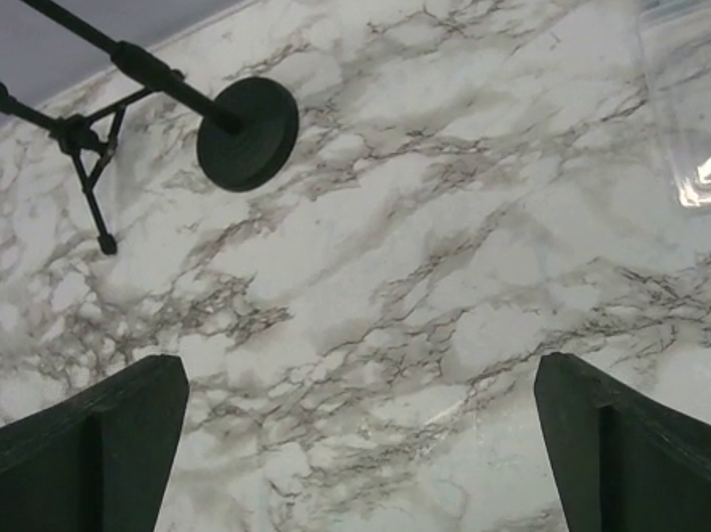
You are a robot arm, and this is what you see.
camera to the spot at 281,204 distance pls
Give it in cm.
55.6 cm

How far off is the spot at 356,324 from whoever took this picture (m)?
0.490 m

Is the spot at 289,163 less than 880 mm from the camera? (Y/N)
Y

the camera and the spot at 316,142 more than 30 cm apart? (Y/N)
Y

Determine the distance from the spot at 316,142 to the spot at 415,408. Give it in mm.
248 mm

